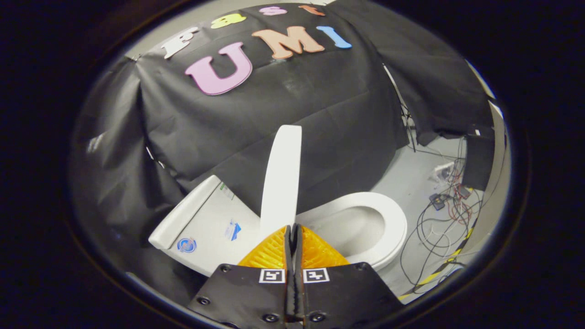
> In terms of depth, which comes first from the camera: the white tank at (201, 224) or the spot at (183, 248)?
spot at (183, 248)
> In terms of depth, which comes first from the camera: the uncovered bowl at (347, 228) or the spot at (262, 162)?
uncovered bowl at (347, 228)
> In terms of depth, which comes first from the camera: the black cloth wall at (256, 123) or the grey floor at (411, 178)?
black cloth wall
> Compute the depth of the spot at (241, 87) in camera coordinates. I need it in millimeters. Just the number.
532
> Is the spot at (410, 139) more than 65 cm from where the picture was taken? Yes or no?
Yes
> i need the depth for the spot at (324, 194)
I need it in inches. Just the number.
32.0
